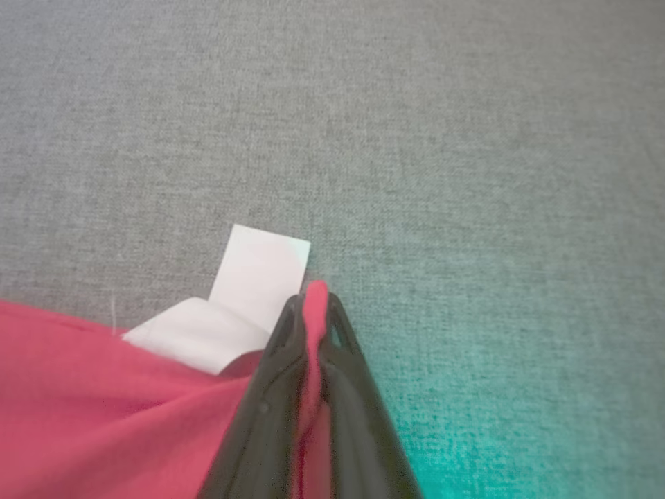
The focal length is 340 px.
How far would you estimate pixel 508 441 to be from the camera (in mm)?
88

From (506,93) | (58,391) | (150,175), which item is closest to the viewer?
(58,391)

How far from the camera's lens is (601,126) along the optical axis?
13.7 centimetres

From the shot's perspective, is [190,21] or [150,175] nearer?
[150,175]

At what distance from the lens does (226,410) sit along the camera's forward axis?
81mm

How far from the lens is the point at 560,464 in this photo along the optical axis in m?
0.087

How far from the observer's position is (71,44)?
5.58 inches

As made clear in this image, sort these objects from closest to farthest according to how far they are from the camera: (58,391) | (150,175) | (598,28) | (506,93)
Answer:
(58,391), (150,175), (506,93), (598,28)

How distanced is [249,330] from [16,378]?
0.206 feet

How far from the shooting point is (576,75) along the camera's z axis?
0.149 m

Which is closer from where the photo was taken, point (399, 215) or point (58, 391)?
point (58, 391)

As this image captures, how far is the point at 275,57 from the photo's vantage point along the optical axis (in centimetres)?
14.1

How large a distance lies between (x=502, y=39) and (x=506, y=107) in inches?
1.67

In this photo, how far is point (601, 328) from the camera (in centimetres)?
10.3

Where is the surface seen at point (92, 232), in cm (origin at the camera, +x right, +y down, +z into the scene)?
(-7.5, -0.6, 10.2)

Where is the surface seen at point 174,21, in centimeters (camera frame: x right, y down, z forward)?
(-6.9, -10.0, 15.1)

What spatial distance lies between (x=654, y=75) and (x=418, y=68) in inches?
4.14

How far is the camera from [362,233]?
4.27 inches

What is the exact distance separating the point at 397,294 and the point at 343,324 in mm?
24

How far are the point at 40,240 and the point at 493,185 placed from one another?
0.148 meters

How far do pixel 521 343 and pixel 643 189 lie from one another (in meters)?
0.077

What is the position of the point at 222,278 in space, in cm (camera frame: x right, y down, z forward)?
(-3.2, 0.9, 9.8)

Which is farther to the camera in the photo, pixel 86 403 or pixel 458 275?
pixel 458 275
